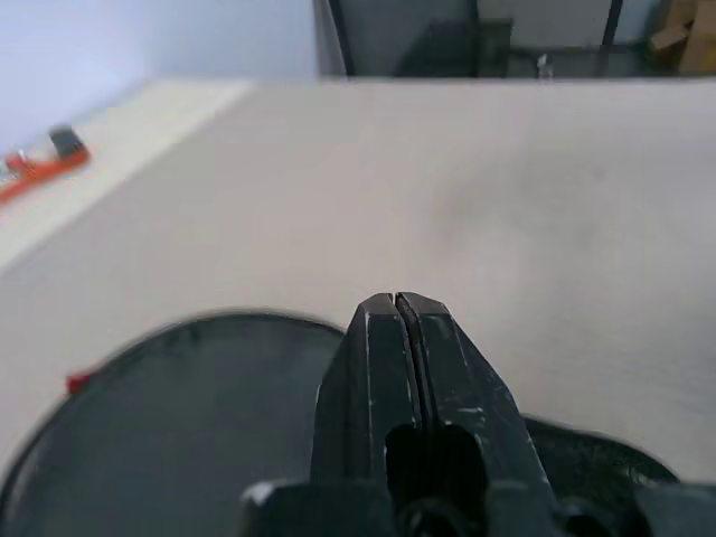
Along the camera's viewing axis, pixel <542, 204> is 34.5 cm out.
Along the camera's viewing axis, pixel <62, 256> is 37.8 cm out.
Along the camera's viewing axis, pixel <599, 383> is 22.1 cm out.
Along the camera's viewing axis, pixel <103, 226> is 40.9 cm out.
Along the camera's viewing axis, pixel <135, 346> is 27.2 cm out.
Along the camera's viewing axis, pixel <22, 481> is 21.2 cm out.
